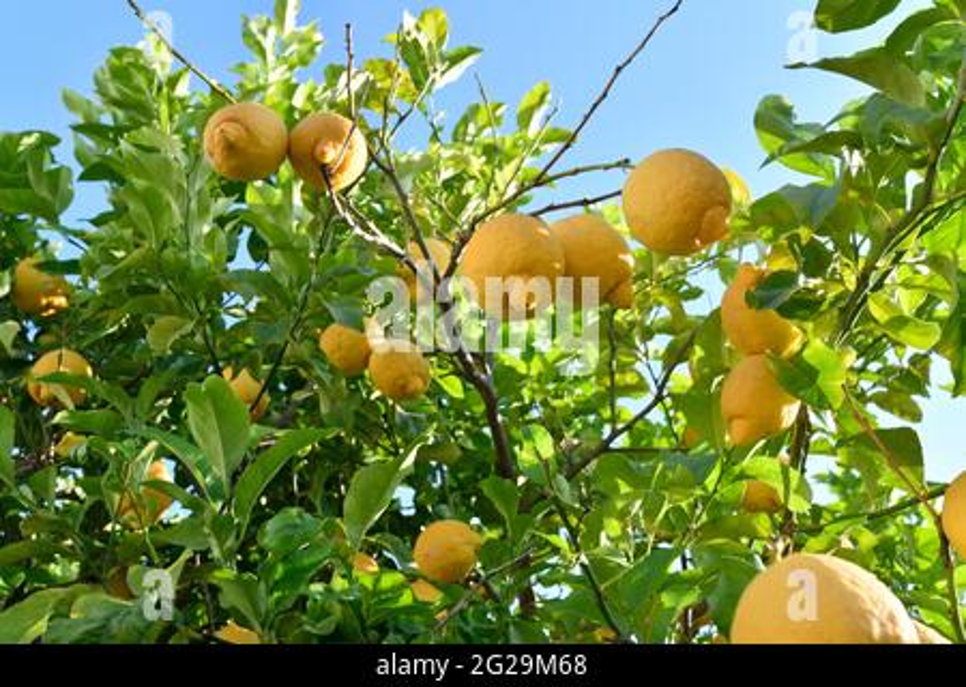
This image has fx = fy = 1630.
How much distance separates the camera from the green leaf at (879, 74)?
A) 168 mm
B) 929 mm
C) 297 mm
D) 525 mm
B)
How much distance separates the camera from the ripe lemon at (821, 606)?
A) 331 mm
B) 706 mm
B)
How much distance separates the camera from the point at (250, 284)?
A) 676 mm
B) 2436 mm
C) 356 mm
D) 1283 mm
D)
How much distance separates the camera from the thin twig at (640, 413)?
A) 477 mm
B) 1305 mm
C) 289 mm
D) 789 mm
B)
